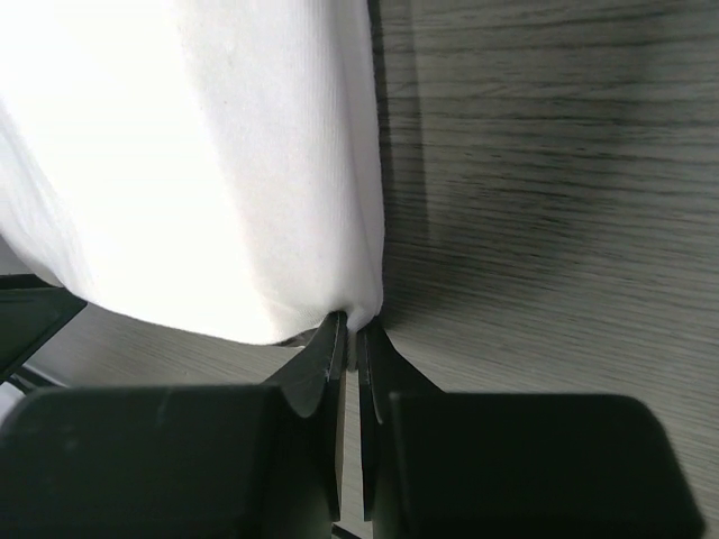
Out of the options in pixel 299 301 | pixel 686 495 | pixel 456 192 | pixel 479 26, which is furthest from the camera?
pixel 299 301

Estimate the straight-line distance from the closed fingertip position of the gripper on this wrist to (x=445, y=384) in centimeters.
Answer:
3.9

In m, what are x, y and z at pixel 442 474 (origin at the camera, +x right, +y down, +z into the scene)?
(0.006, 0.016, 0.034)

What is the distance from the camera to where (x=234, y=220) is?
14.1cm

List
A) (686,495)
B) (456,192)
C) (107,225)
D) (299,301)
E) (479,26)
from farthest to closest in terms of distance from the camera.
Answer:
(107,225) → (299,301) → (456,192) → (479,26) → (686,495)

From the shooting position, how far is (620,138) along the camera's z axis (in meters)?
0.083

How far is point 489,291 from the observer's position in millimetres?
119

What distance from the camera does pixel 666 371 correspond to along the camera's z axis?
0.107m

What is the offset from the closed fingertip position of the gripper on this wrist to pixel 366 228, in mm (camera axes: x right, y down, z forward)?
(4, -29, -30)

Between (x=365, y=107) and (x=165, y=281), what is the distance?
123 mm

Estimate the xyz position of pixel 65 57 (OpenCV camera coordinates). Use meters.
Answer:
(-0.094, -0.067, 0.138)

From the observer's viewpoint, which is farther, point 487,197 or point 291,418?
point 487,197

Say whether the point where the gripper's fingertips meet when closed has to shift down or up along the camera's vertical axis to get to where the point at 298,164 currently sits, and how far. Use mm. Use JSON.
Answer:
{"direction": "up", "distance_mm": 45}

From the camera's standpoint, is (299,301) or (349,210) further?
(299,301)

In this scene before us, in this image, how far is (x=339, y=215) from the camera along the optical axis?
0.117 m

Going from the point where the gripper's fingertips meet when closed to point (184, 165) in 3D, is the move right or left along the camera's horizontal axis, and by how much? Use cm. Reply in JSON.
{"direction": "left", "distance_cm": 5.3}

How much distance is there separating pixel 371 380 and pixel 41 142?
16.9 cm

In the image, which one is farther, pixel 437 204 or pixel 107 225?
pixel 107 225

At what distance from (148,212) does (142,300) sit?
0.185 ft

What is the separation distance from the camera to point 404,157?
108 mm

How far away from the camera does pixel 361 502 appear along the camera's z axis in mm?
250

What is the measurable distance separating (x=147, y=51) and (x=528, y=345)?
13.4cm

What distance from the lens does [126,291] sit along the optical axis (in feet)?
0.661

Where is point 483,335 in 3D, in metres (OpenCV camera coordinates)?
(0.036, 0.019, 0.129)

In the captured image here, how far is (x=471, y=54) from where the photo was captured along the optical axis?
0.286 ft

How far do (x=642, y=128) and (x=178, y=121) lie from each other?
0.119m

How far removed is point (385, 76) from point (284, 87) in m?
0.025
